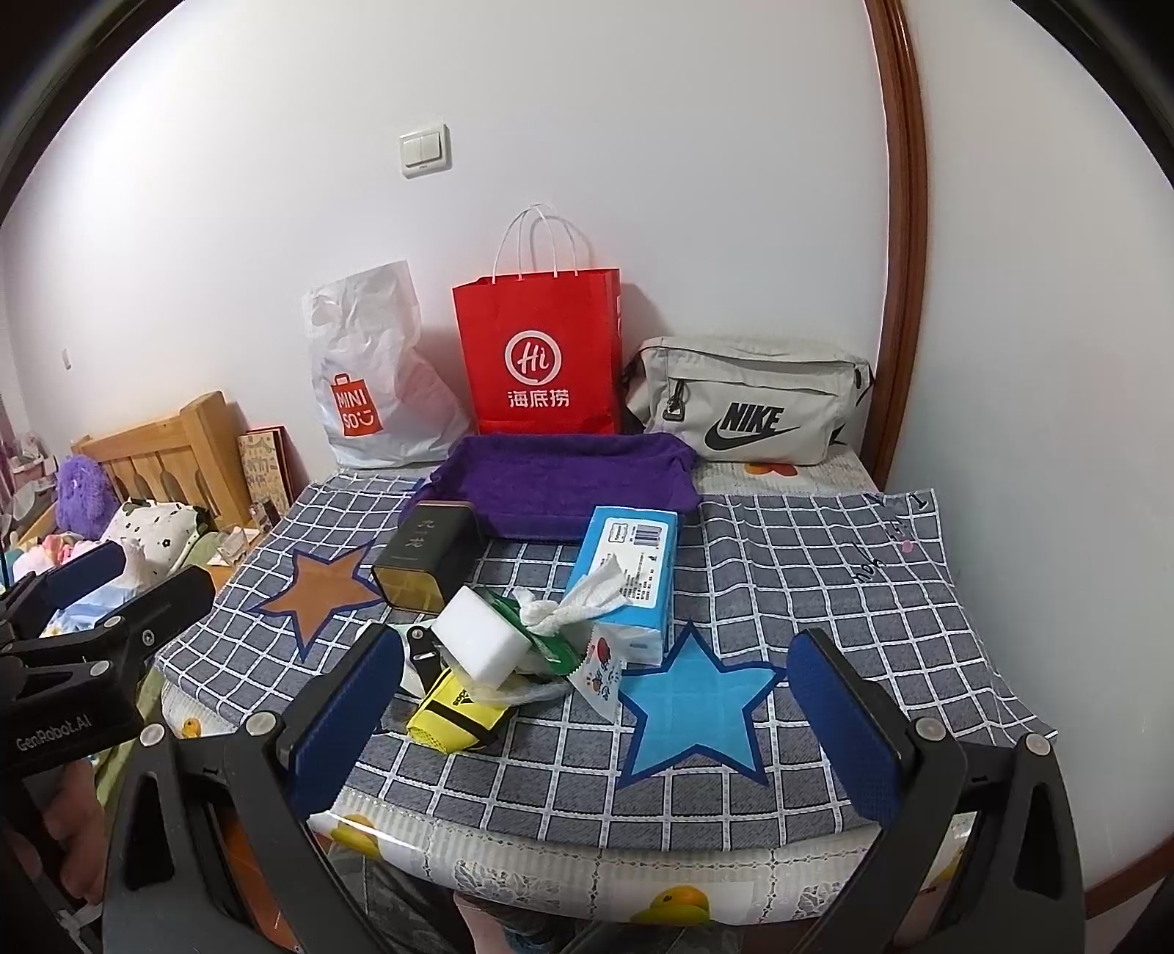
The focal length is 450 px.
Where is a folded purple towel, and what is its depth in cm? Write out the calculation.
Position in the image: (569, 481)
Endpoints: (419, 488), (694, 487)
Size in the image = √((694 - 419)² + (488 - 487)²) = 275 px
Actual size ≈ 36.0 cm
Depth = focal length · actual size / size in the image = 450 · 36.0 / 275 = 58.9 cm
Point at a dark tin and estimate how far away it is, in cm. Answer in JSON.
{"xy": [428, 560], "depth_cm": 41.9}
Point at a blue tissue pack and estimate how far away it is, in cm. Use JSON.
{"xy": [629, 569], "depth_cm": 40.4}
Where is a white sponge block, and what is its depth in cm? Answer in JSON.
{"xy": [481, 635], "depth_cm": 32.9}
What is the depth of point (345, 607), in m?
0.444
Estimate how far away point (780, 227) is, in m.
0.593
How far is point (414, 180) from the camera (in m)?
0.582
